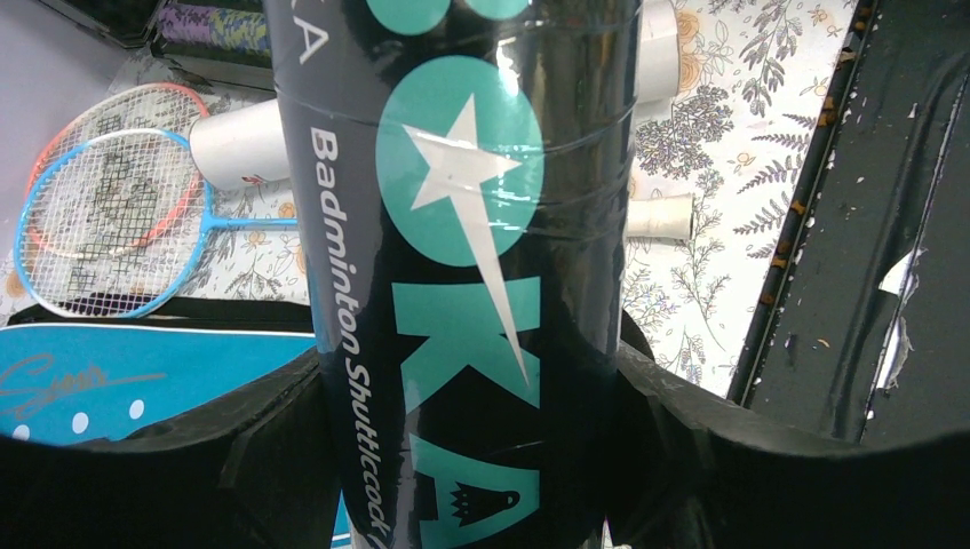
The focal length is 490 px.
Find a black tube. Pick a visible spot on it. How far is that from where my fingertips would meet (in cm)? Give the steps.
Where the fingertips would meet: at (480, 342), depth ≈ 14.9 cm
Black tube: at (462, 251), depth ≈ 7.2 cm
Ahead = object depth − fingertip depth = 7.2 − 14.9 = -7.7 cm
Right of the fingertips ≈ -0.1 cm
Down from the fingertips ≈ -2.3 cm
Total distance = √(ahead² + right² + down²) = √((-7.7)² + (-0.1)² + (-2.3)²) = 8.0 cm
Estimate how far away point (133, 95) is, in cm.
54.3
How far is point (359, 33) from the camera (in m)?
0.064
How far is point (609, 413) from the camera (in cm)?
10.1
